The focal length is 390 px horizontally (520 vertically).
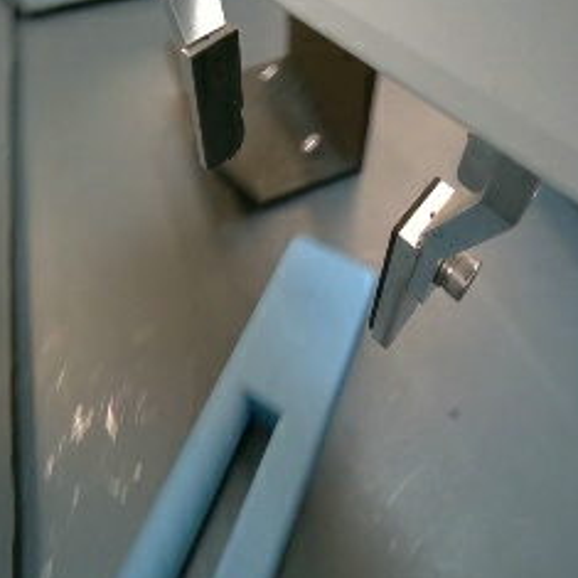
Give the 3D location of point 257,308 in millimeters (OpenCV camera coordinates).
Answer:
(-16, 8, 195)

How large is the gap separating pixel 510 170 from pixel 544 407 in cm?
14.8

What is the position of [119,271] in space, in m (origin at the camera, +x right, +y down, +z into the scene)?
(-0.101, -0.008, 0.225)

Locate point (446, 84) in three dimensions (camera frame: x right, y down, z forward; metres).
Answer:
(0.027, -0.027, 0.067)

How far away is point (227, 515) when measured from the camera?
164 millimetres

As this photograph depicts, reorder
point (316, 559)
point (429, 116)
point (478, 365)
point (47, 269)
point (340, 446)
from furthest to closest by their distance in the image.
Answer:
point (429, 116) > point (47, 269) > point (478, 365) > point (340, 446) > point (316, 559)

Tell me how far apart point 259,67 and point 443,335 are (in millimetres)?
220

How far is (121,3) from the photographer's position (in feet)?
1.273

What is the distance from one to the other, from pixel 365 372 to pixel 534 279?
11.7cm

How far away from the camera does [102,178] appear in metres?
0.263

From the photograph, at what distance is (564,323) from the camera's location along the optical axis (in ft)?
0.706

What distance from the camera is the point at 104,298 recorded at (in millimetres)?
216

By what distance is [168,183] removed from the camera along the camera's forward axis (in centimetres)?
26.3

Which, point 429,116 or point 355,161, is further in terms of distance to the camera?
point 429,116

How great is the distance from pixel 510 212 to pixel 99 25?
405 millimetres

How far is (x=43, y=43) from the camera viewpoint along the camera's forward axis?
0.349 m

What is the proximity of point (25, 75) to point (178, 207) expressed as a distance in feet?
0.642

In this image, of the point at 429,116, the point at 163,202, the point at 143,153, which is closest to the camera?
the point at 163,202

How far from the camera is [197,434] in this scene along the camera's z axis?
162 millimetres

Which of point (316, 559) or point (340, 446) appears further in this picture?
point (340, 446)

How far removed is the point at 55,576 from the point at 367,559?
0.128 metres

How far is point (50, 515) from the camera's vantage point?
162 mm

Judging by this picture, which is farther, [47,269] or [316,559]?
[47,269]
